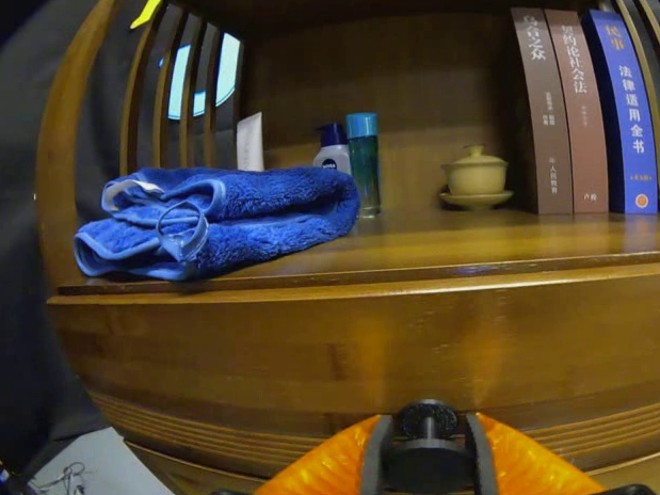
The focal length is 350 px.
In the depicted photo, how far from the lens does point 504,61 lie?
37.6 cm

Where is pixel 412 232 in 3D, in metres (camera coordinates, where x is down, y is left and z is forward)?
(-0.013, -0.058, 0.245)

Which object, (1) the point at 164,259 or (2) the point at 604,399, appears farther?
(1) the point at 164,259

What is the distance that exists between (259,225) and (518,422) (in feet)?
0.57

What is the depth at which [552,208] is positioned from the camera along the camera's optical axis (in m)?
0.28

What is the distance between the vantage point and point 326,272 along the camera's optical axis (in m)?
0.14

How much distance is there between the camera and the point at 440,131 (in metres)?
0.44

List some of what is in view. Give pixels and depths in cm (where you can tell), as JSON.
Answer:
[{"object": "drawer", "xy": [434, 347], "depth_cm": 11.5}, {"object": "saucer", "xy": [477, 202], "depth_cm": 36.2}, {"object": "white tube", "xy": [252, 142], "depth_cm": 43.2}, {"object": "folded blue towel", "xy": [214, 219]}, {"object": "taller teal bottle", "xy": [364, 163], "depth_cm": 40.2}, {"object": "countertop", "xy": [551, 245]}]

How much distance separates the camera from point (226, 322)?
0.14m

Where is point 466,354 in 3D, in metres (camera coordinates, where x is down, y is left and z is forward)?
(0.044, -0.047, 0.112)

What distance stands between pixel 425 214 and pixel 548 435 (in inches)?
11.43

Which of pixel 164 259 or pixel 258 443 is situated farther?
pixel 164 259

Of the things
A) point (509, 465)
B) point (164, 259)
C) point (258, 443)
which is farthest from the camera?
point (164, 259)

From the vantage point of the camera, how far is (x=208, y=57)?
0.40 meters

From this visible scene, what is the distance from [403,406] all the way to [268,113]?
50.5 centimetres

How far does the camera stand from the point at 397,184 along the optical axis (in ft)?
1.54

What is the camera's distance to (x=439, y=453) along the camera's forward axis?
0.09 meters

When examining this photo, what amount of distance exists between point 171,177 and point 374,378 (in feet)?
0.84
